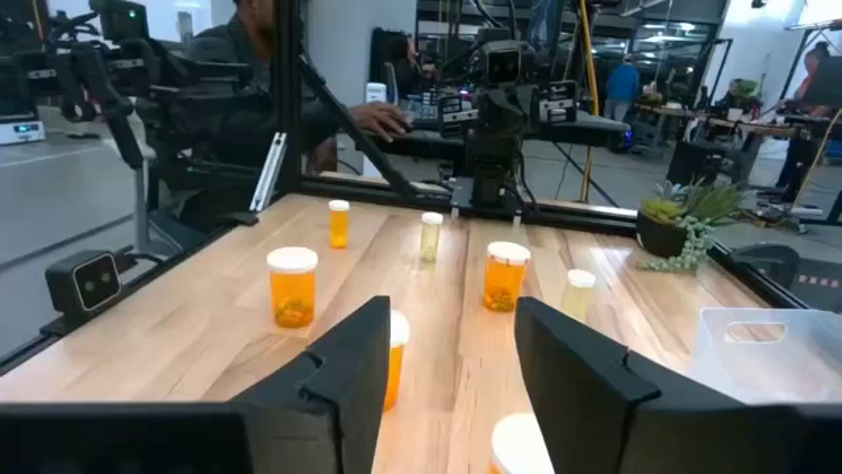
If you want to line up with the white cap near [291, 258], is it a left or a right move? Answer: Left
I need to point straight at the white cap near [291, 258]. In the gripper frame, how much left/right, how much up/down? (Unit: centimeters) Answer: 12.7 cm left and 9.6 cm down
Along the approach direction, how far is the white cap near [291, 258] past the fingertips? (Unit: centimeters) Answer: About 25.9 cm
